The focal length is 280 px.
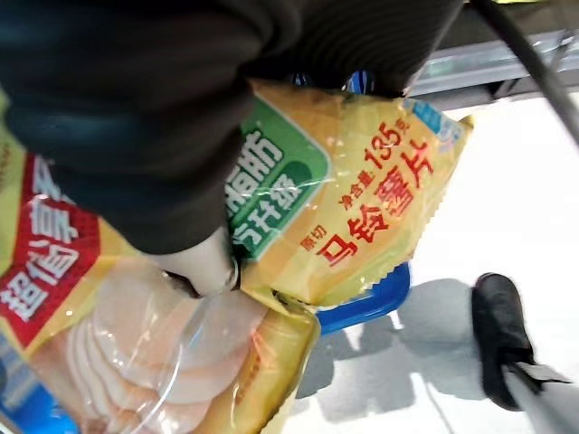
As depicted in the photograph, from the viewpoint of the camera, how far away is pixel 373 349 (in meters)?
0.538

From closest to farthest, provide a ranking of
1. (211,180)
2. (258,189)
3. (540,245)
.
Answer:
(211,180), (258,189), (540,245)

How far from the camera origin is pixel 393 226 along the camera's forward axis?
92 millimetres

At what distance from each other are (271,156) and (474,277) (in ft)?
1.954

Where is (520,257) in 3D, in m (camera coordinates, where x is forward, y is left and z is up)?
(0.523, -0.448, -0.048)

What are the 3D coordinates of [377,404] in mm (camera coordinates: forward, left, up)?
(510, -181, -310)

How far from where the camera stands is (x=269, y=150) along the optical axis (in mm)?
79

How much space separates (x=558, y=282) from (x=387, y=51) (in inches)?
25.56

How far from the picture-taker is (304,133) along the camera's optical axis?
7.9 cm

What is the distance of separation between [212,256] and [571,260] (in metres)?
0.688

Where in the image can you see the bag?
(363,190)

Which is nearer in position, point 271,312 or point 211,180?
point 211,180

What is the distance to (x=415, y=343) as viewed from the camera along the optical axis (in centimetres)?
52.9

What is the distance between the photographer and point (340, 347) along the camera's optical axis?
1.799 ft

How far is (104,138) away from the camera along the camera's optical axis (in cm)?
4.6

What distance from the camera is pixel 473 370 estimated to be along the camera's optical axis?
1.652 feet

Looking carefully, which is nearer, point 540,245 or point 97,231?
point 97,231

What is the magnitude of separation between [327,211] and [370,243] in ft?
0.063
